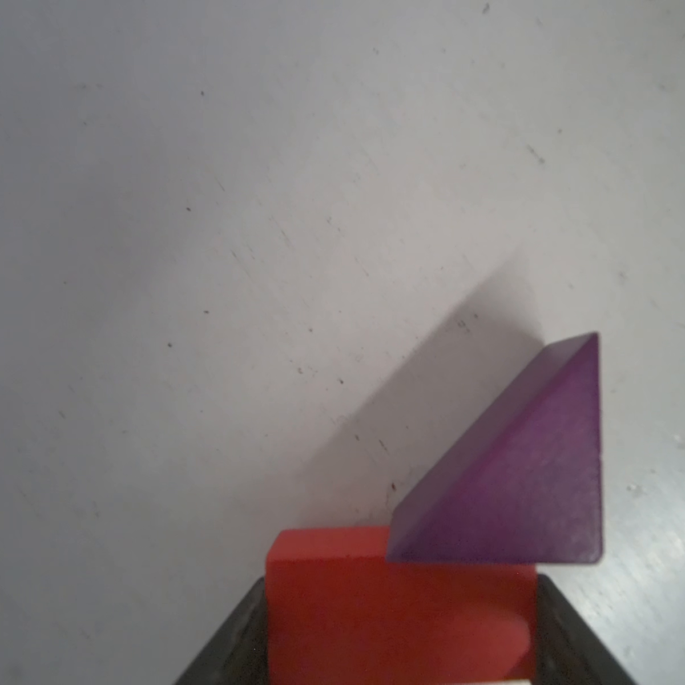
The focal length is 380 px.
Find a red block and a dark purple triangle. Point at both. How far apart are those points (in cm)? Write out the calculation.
Red block: pixel (368, 619), depth ≈ 7.9 cm
Dark purple triangle: pixel (505, 503), depth ≈ 7.2 cm
Gap in the image plane ≈ 3.6 cm
Depth gap = 7.9 - 7.2 = 0.7 cm
Total distance = sqrt(gap in the image plane^2 + depth gap^2) = sqrt(3.6^2 + 0.7^2) = 3.7 cm
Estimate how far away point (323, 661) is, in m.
0.079
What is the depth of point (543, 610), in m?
0.077
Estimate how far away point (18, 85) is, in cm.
10.7
